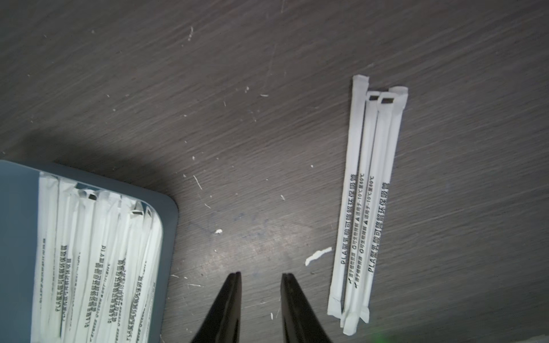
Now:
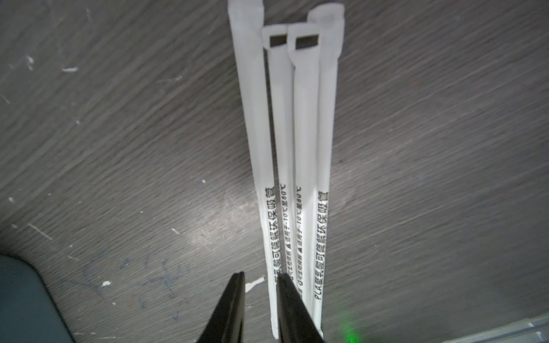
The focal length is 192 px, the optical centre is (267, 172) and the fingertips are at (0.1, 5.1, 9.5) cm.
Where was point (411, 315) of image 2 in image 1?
[442, 311]
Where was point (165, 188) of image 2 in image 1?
[287, 166]
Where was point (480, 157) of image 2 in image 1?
[484, 178]
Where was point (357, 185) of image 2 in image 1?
[406, 184]
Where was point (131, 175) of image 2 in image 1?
[270, 155]
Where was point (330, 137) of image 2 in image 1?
[394, 151]
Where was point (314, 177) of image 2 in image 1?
[381, 173]
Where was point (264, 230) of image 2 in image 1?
[343, 204]
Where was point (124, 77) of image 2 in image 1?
[289, 102]
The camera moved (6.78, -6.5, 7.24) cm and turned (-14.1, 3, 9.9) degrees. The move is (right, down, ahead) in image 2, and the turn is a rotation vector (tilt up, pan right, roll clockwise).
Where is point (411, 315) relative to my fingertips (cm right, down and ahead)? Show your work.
Same point in image 1: (442, 311)
Lens distortion: small
Without the rotation = (442, 311) rotated by (14.1, -3, -9.9) degrees = (421, 220)
Disparity in y = 220 - 315 = -95 px
Pixels from centre = 220 - 172 = 48 px
Depth = (focal length * move down - pixels from centre * move ahead) / disparity = (192 * (-6.5) - 48 * 7.24) / (-95) = (-1248 - 347.52) / (-95) = -1595.52 / (-95) = 16.8 cm
Right of the camera: about 12.7 cm
Down from the camera: about 11.7 cm
From the fingertips = (right, down, depth) - fingertips = (12.7, 11.7, 16.8) - (0.1, 5.1, 9.5) = (12.6, 6.6, 7.3) cm
If I closed now, would that point be between the fingertips? no
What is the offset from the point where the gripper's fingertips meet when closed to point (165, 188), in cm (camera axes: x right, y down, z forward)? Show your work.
Same point in image 1: (287, 166)
Lens distortion: small
Without the rotation = (287, 166) rotated by (14.1, -3, -9.9) degrees = (272, 115)
Disparity in x = 272 - 165 = 107 px
Pixels from centre = 272 - 267 = 5 px
Depth = (focal length * move right - pixels from centre * move ahead) / disparity = (192 * 6.78 - 5 * 7.24) / 107 = (1301.76 - 36.2) / 107 = 1265.56 / 107 = 11.8 cm
Right of the camera = (x - centre x) * depth / focal length = (165 - 267) * 11.8 / 192 = -6.3 cm
Down from the camera = (y - centre y) * depth / focal length = (188 - 172) * 11.8 / 192 = 1.0 cm
From the fingertips = (right, down, depth) - fingertips = (-6.3, 1.0, 11.8) - (0.1, 5.1, 9.5) = (-6.4, -4.1, 2.3) cm
If I closed now, would that point be between the fingertips? no
